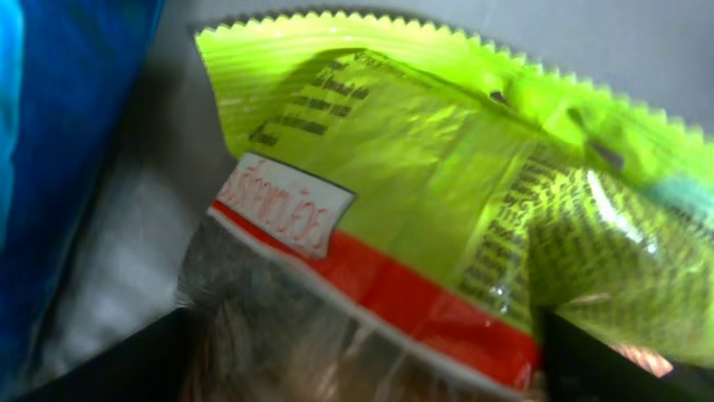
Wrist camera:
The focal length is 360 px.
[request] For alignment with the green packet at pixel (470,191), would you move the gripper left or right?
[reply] right
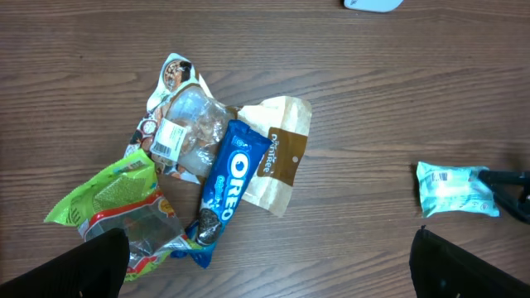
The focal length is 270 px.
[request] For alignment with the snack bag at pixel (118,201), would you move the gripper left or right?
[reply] left
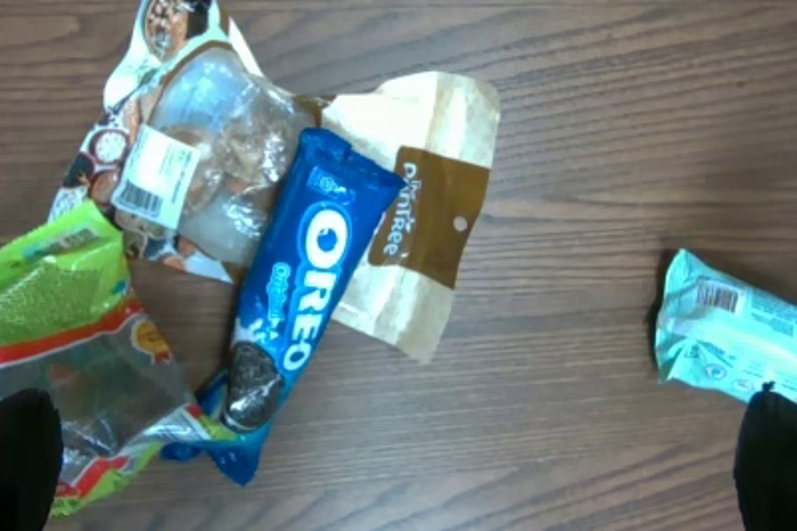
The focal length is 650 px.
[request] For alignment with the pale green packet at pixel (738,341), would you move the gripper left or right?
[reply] right
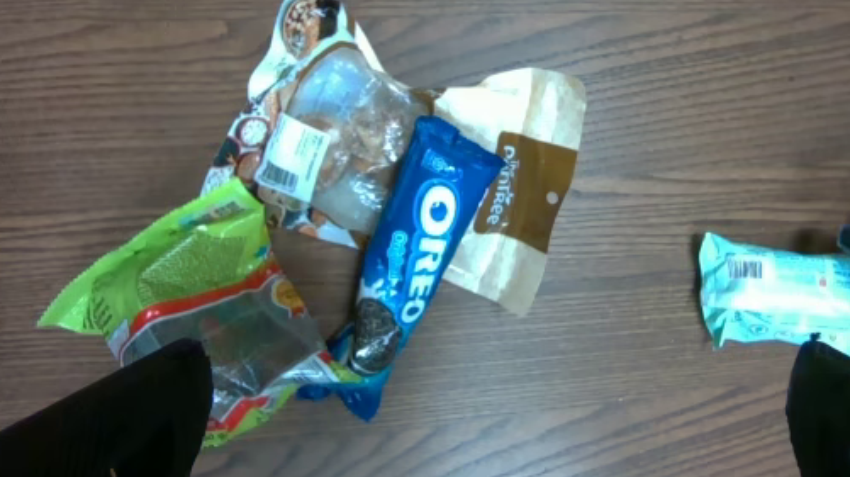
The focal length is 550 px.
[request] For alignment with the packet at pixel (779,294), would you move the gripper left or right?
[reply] right
